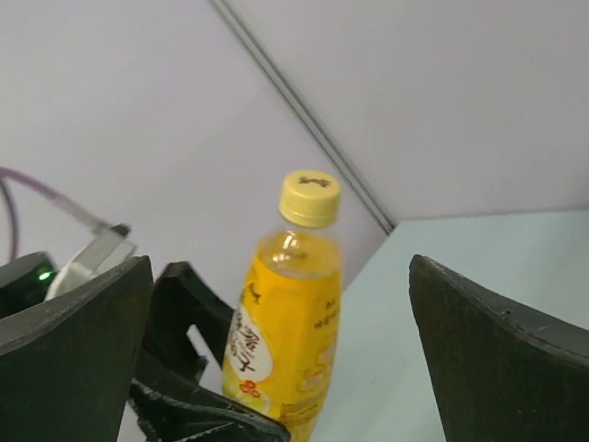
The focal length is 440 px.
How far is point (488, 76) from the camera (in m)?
0.642
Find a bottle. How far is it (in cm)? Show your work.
Position in the image: (283, 330)
Edges: (237, 308), (338, 326)
Size in pixels = √((338 − 237)² + (326 − 308)²) = 103 px
Real size ≈ 6.1 cm
Distance = focal length × real size ÷ size in pixels = 440 × 6.1 ÷ 103 = 26.1 cm
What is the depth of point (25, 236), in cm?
74.9
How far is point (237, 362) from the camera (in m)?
0.278
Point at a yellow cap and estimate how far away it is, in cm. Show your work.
Position in the image: (312, 192)
Edges: (282, 194), (339, 203)
Size in pixels = √((339 − 282)² + (203 − 194)²) = 58 px
Real size ≈ 3.0 cm
Distance = focal length × real size ÷ size in pixels = 440 × 3.0 ÷ 58 = 22.8 cm
